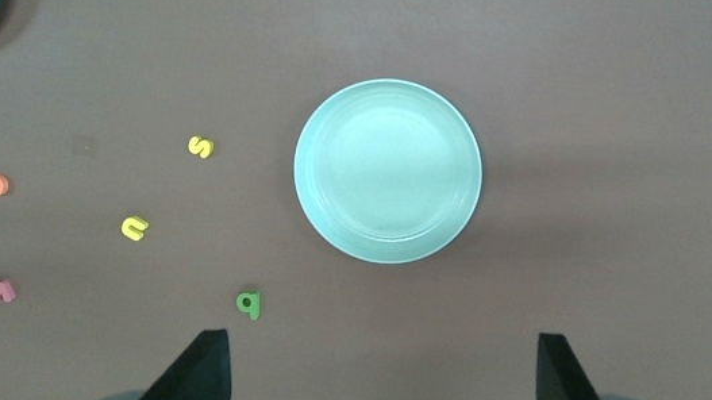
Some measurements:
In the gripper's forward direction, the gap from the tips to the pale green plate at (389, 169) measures 41.1 centimetres.
